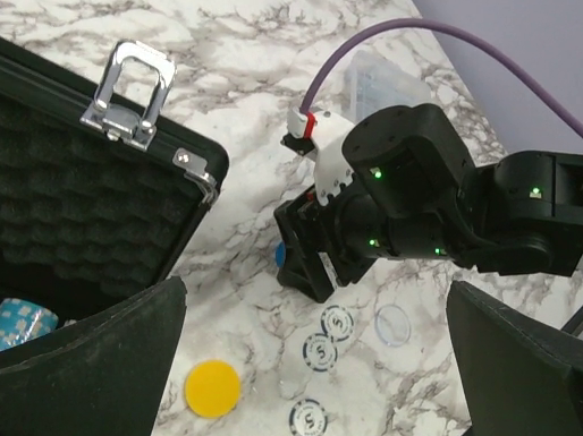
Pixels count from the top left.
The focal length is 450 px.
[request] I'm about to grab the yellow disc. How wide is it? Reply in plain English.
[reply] The yellow disc measures 1.9 in across.
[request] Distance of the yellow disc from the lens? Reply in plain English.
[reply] From the viewpoint of this photo, the yellow disc is 15.8 in away.
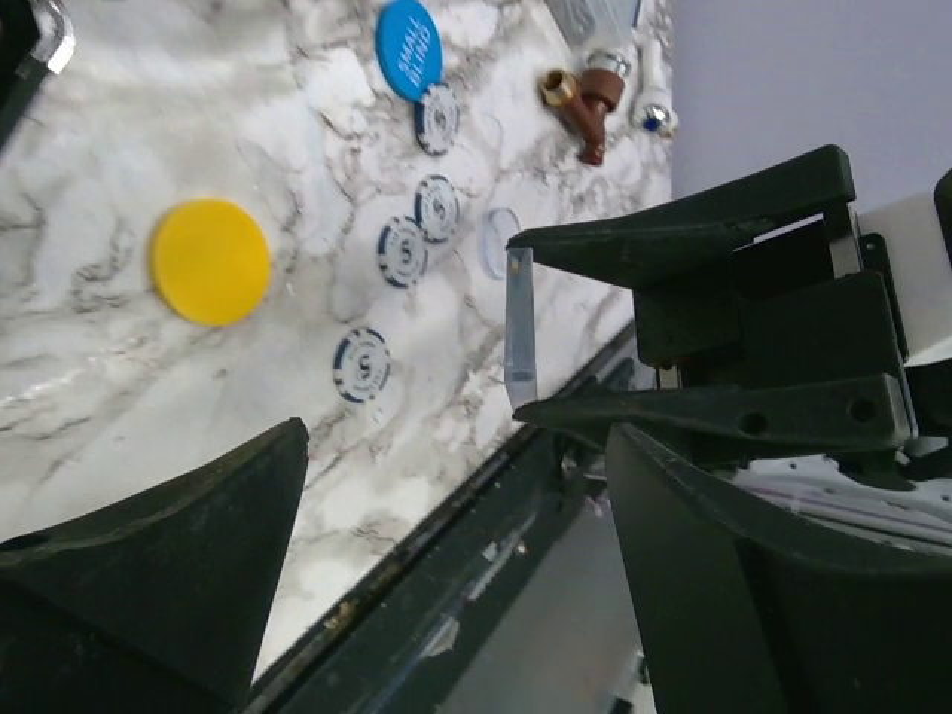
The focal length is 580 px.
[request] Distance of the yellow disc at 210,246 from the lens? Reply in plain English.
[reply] From the viewpoint of this photo, the yellow disc at 210,246 is 8.9 in away.
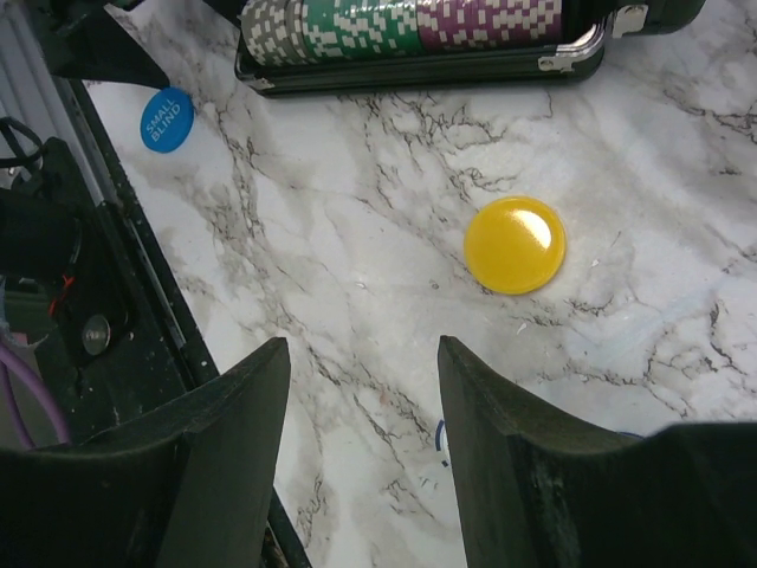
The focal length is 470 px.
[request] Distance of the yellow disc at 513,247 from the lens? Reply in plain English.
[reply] From the viewpoint of this photo, the yellow disc at 513,247 is 9.1 in away.
